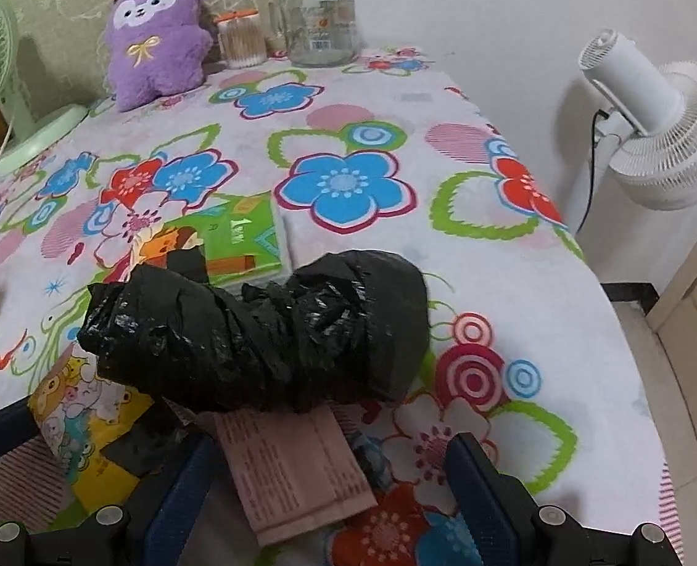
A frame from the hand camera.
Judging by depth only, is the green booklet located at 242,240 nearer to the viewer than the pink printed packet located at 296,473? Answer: no
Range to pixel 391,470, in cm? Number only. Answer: 11.3
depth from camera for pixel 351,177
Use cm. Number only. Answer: 22.3
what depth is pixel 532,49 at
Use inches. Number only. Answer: 19.2
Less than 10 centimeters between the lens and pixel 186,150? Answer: no
